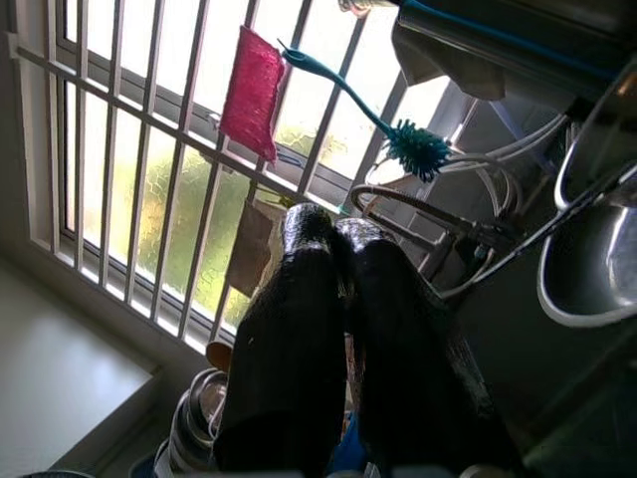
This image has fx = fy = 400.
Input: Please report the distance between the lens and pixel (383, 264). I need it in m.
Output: It's about 0.069m away.
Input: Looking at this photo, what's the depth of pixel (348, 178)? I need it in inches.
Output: 32.9in from the camera.
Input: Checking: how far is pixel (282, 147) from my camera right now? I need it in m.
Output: The depth is 0.861m.
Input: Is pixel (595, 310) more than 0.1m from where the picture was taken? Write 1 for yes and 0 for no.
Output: 1
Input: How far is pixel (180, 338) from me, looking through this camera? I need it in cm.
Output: It's about 119.8cm away.
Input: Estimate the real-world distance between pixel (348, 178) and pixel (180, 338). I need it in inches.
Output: About 29.1in.
